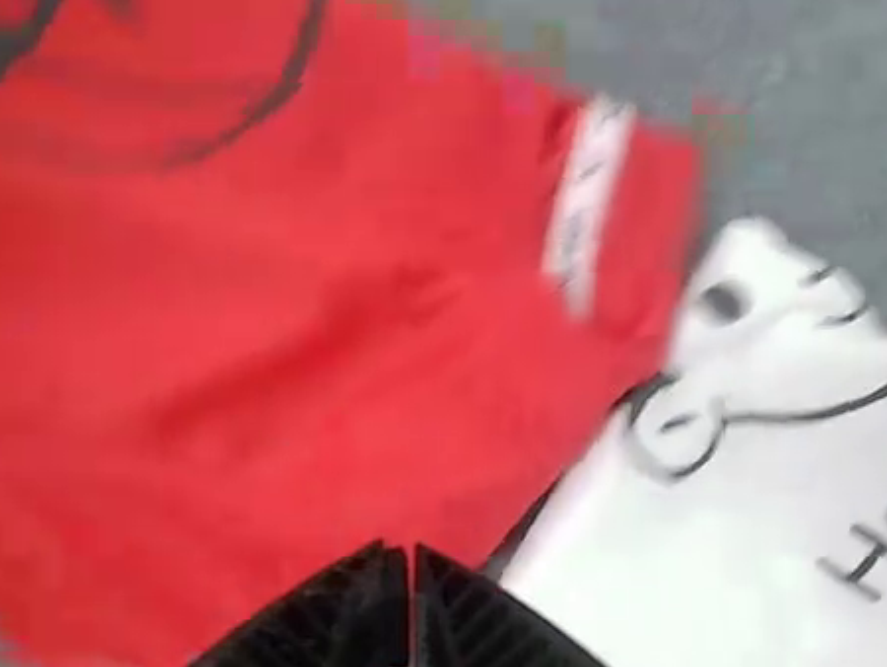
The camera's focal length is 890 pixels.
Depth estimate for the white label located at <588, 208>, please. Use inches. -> 8.8 inches
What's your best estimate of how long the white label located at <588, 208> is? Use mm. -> 48 millimeters
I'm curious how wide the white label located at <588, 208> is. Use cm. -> 1.3 centimeters
